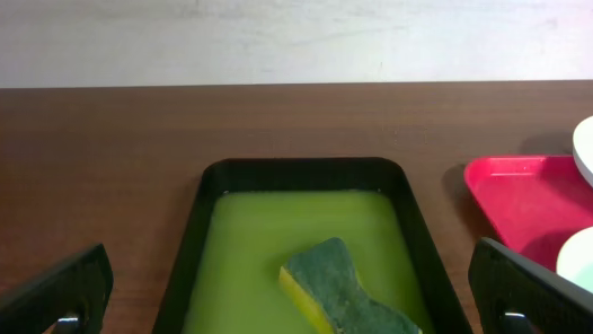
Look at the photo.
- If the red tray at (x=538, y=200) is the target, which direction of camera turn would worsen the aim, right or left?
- Left.
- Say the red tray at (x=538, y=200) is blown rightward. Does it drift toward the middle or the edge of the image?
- The edge.
